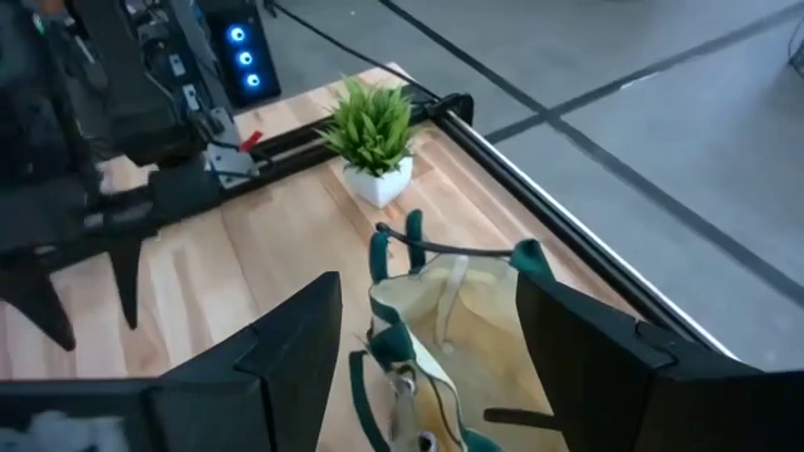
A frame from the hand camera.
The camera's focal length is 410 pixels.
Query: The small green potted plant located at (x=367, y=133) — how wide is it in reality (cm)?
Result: 9.4cm
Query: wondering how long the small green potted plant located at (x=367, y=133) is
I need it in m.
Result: 0.145m
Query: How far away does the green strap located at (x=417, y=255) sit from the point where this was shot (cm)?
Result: 32.0cm
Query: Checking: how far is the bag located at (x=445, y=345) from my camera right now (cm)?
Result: 39.9cm
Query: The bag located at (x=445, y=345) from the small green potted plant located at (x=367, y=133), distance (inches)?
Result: 9.3in
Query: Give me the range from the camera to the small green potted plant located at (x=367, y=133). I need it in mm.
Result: 447mm
